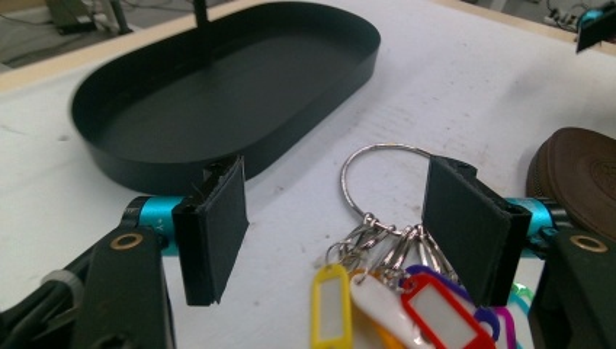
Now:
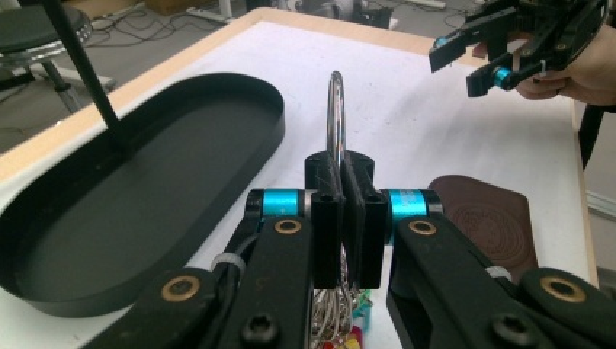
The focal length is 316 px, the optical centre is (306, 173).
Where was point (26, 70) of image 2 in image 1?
[90, 19]
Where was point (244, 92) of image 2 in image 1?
[331, 28]
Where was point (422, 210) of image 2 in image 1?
on the gripper
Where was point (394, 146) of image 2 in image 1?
[495, 102]
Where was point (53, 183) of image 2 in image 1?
[134, 67]
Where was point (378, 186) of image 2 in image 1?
[480, 135]
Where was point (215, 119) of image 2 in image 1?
[299, 48]
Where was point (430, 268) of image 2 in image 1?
on the gripper
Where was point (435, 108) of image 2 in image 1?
[539, 76]
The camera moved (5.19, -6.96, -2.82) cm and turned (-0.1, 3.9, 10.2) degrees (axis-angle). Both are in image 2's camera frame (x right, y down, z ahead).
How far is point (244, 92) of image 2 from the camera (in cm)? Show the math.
In image 1: (331, 28)
Lens distortion: small
Corrected for the turn = (331, 28) rotated by (0.1, -3.9, -10.2) degrees = (283, 27)
Disparity in y = 27 − 92 = -65 px
Pixels from centre = 27 − 173 = -146 px
Depth = (focal length × move down − pixels from centre × move ahead) / disparity = (316 × (-6.96) − (-146) × (-2.82)) / (-65) = (-2199.36 − 411.72) / (-65) = -2611.08 / (-65) = 40.2 cm
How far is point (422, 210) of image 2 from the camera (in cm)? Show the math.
In image 1: it moves with the camera, so can't triangulate
Depth ≈ 8.6 cm
